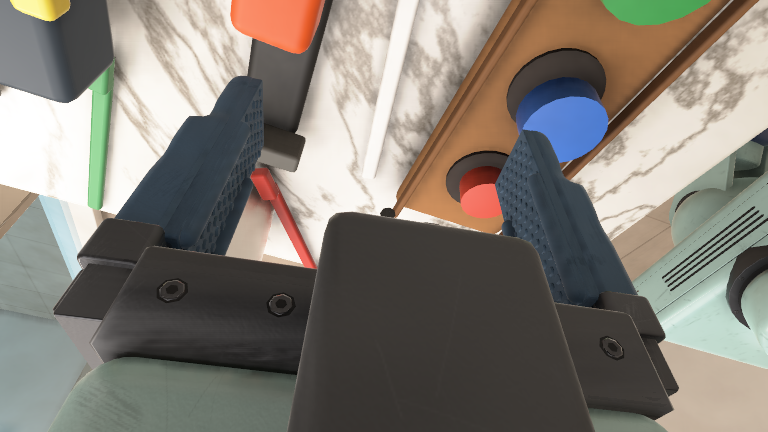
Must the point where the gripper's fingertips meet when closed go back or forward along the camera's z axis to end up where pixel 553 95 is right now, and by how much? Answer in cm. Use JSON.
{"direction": "forward", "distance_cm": 6.9}

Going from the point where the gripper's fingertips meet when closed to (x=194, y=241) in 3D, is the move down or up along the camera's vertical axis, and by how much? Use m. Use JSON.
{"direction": "down", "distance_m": 0.036}

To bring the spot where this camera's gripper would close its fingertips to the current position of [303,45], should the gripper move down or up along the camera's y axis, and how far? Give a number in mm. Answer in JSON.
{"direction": "up", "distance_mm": 45}

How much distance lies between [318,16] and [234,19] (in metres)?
0.036

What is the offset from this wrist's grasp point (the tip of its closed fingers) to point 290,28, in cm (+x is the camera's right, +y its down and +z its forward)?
(-4.2, -4.9, 1.7)

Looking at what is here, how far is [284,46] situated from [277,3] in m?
0.018

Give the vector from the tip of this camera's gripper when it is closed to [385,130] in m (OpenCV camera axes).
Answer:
(-0.001, -0.032, 0.140)

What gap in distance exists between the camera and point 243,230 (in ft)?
1.059

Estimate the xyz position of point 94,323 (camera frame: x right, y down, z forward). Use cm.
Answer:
(-5.2, 1.9, 7.2)

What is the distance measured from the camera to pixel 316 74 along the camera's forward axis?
0.274 metres

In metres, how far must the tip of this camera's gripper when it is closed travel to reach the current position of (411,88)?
0.135

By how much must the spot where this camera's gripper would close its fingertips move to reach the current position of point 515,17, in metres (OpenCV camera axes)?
(0.065, -0.071, 0.051)

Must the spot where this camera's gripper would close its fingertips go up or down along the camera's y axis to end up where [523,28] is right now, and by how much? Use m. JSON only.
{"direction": "up", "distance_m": 0.071}

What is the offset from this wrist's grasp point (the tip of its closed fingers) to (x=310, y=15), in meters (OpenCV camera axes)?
(-0.033, -0.053, 0.014)

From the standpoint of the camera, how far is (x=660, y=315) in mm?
599

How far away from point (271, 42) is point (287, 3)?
20 mm

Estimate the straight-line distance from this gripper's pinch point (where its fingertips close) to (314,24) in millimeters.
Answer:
65

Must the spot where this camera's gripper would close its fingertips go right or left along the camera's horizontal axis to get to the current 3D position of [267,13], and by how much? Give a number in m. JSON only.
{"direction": "left", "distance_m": 0.051}

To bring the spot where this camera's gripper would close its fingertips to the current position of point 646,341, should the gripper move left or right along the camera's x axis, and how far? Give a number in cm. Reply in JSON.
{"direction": "right", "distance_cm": 5.7}

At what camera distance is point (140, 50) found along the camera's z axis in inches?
10.61
